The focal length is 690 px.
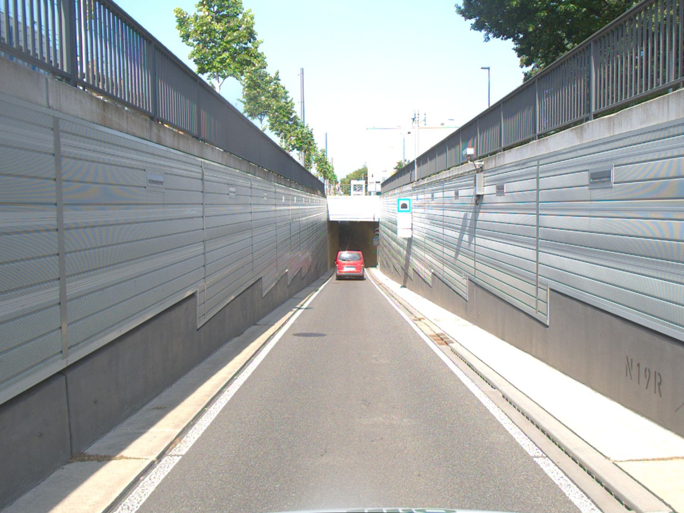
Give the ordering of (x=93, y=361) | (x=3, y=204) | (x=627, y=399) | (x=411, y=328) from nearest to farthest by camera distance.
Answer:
(x=3, y=204) → (x=93, y=361) → (x=627, y=399) → (x=411, y=328)

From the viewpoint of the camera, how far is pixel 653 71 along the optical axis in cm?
668

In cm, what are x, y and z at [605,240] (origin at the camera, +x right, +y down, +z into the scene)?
(287, -17, 745)

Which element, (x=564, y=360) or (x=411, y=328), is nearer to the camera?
(x=564, y=360)

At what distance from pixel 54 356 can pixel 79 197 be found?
120cm

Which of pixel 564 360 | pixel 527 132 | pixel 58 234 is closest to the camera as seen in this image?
pixel 58 234

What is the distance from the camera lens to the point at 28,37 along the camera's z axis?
5.02m

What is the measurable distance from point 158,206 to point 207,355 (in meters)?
3.19

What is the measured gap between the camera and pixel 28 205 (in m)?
4.46

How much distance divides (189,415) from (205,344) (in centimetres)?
330

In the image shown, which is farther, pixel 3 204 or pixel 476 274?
pixel 476 274

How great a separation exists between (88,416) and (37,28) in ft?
9.21

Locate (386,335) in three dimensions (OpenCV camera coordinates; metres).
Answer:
(0.88, 1.49, 13.62)

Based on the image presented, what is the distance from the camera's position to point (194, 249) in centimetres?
920

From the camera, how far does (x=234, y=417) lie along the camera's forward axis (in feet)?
22.1

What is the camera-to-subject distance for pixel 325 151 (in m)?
79.3

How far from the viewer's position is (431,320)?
16193 mm

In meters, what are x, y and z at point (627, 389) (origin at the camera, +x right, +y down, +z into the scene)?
(2.92, 1.30, 6.98)

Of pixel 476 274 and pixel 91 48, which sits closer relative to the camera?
pixel 91 48

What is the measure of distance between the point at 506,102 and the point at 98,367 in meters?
9.61

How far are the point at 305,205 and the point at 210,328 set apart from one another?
2276 centimetres

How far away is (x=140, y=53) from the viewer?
7.75 m

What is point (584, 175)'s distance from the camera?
26.4ft
